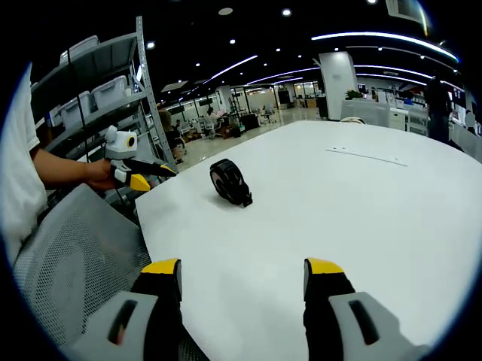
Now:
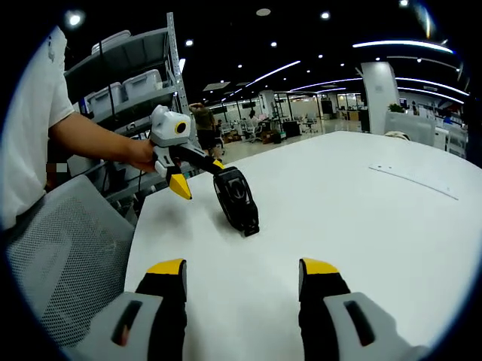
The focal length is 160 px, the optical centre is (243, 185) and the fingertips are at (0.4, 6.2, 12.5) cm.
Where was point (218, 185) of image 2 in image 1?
[218, 173]
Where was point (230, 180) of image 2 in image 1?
[227, 168]
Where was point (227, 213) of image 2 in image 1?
[226, 194]
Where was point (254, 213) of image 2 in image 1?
[247, 190]
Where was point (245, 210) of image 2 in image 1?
[239, 189]
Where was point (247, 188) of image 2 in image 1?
[239, 173]
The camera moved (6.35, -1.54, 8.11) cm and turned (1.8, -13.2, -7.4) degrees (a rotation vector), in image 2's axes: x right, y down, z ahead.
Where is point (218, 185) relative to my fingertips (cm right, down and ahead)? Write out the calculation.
In image 1: (218, 173)
Lens distortion: small
With the camera's turn undone = (218, 173) rotated by (-1.8, 13.2, 7.4) degrees = (256, 177)
Parallax in x = 256 - 218 = 38 px
Pixels from centre = 256 - 243 = 13 px
Depth = (focal length * move right - pixels from centre * move ahead) / parallax = (160 * 6.35 - 13 * 8.11) / 38 = (1016 - 105.43) / 38 = 910.57 / 38 = 24.0 cm
Right of the camera = (x - centre x) * depth / focal length = (218 - 243) * 24.0 / 160 = -3.8 cm
Down from the camera = (y - centre y) * depth / focal length = (185 - 185) * 24.0 / 160 = 0.0 cm
From the fingertips = (right, down, depth) - fingertips = (-3.8, 0.0, 24.0) - (0.4, 6.2, 12.5) = (-4.2, -6.2, 11.5) cm
Is that point where the fingertips would close? no
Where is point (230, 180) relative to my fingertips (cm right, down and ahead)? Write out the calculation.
In image 1: (227, 168)
Lens distortion: small
With the camera's turn undone = (227, 168) rotated by (-1.8, 13.2, 7.4) degrees = (266, 173)
Parallax in x = 266 - 230 = 36 px
Pixels from centre = 266 - 243 = 23 px
Depth = (focal length * move right - pixels from centre * move ahead) / parallax = (160 * 6.35 - 23 * 8.11) / 36 = (1016 - 186.53) / 36 = 829.47 / 36 = 23.0 cm
Right of the camera = (x - centre x) * depth / focal length = (230 - 243) * 23.0 / 160 = -1.9 cm
Down from the camera = (y - centre y) * depth / focal length = (180 - 185) * 23.0 / 160 = -0.7 cm
From the fingertips = (right, down, depth) - fingertips = (-1.9, -0.7, 23.0) - (0.4, 6.2, 12.5) = (-2.3, -6.9, 10.5) cm
Is that point where the fingertips would close? no
